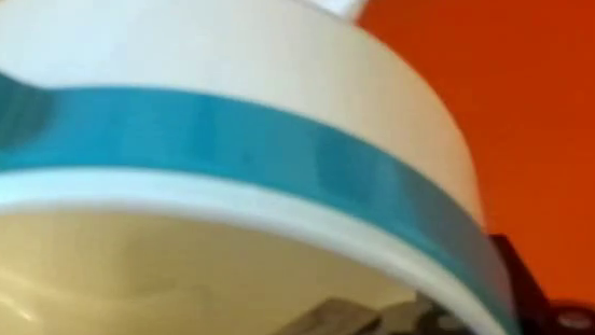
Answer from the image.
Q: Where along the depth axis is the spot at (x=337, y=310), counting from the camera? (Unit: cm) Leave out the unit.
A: 12.8
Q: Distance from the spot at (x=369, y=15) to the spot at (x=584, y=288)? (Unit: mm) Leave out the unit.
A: 170
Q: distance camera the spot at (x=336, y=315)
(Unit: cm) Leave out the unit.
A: 12.6
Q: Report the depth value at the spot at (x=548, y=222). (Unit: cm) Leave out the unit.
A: 28.1
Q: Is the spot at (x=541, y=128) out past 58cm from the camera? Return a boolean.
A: false
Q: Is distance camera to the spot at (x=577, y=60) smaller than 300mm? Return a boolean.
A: true
